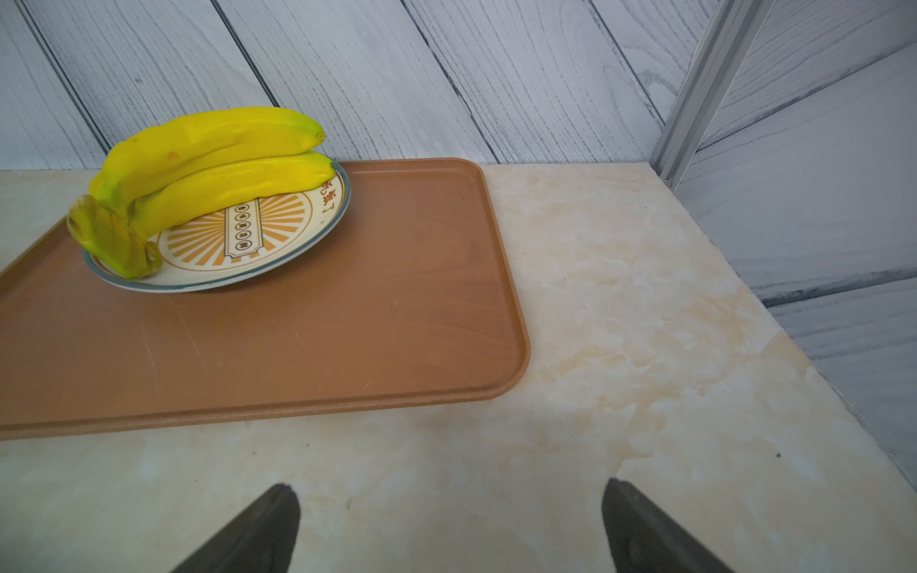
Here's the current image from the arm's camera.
### The tray at 387,321: left or right of the hand?
left

### Tell me the along-axis distance from the gripper's tips to the tray at 387,321. Measure in centimetres.
13.3 cm

